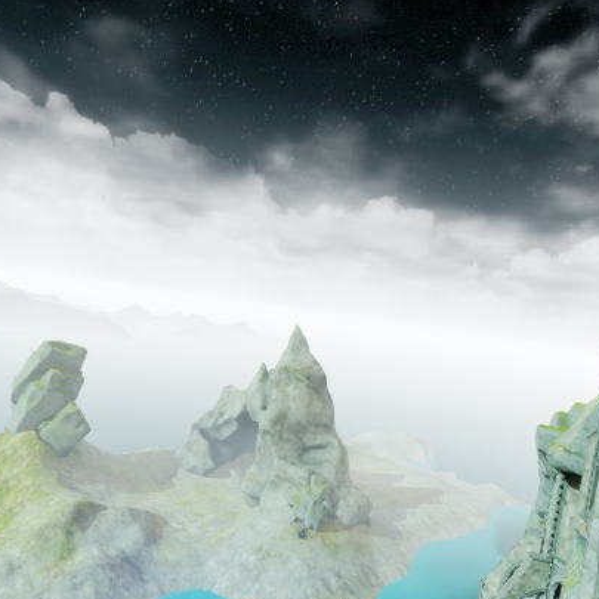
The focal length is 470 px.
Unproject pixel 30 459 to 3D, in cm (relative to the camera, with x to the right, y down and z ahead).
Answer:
(-3887, 2351, 6733)

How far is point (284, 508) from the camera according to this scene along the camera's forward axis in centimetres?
6626

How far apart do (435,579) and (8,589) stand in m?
56.9

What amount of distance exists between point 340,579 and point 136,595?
993 inches

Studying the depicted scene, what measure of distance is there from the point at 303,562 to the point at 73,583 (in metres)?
27.0

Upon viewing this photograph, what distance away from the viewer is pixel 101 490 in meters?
71.7

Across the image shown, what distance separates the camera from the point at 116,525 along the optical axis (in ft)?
195

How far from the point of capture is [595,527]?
22.9 m

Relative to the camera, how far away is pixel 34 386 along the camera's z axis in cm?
7436

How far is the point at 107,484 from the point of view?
7398 centimetres

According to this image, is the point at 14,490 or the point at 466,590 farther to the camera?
the point at 466,590

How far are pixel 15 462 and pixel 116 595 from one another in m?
27.3

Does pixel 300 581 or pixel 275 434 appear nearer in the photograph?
pixel 300 581

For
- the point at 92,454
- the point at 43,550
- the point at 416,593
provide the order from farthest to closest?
1. the point at 92,454
2. the point at 416,593
3. the point at 43,550

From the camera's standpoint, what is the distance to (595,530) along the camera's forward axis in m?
22.9

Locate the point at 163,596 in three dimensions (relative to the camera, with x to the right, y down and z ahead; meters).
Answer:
(-16.48, 36.24, 54.12)

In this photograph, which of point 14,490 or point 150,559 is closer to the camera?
point 150,559

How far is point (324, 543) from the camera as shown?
61612 millimetres

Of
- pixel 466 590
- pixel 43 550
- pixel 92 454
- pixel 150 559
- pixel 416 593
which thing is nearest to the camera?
pixel 43 550

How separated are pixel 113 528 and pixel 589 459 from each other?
56.8 m

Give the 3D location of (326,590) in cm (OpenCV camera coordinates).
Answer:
(337, 3704, 5600)

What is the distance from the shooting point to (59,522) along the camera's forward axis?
56277 millimetres

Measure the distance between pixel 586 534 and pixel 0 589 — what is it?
5673cm
